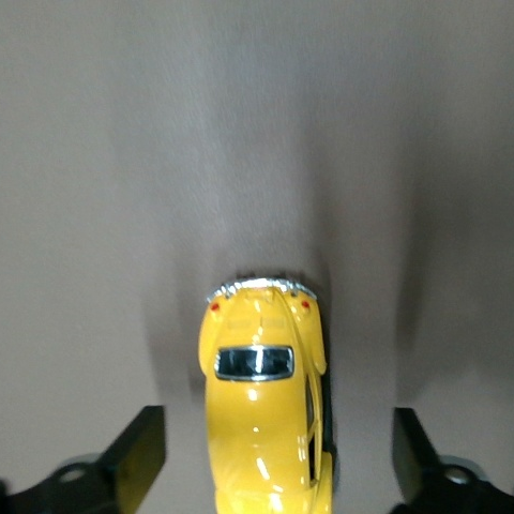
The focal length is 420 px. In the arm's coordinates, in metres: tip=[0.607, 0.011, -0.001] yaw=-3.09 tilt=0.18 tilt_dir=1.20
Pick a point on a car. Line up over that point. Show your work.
Car: at (266, 407)
Going straight down, the gripper lands at: (280, 418)
Error right in the image ≈ -0.001 m
Error up in the image ≈ 0.020 m
Image right, in the arm's axes = (cos(yaw), sin(yaw)) = (cos(-3.09), sin(-3.09)) = (-0.999, -0.052)
Image up, in the arm's axes = (-sin(yaw), cos(yaw)) = (0.052, -0.999)
Move = error right * image right + error up * image up = -0.001 * (-0.999, -0.052) + 0.020 * (0.052, -0.999) = (0.002, -0.020) m
Target = tip + move = (0.607, 0.011) + (0.002, -0.020) = (0.609, -0.009) m
Distance to move = sqrt(0.002^2 + (-0.020)^2) = 0.02010 m
Lined up before moving (within 0.02 m)? 0.02010 >= 0.02, so no
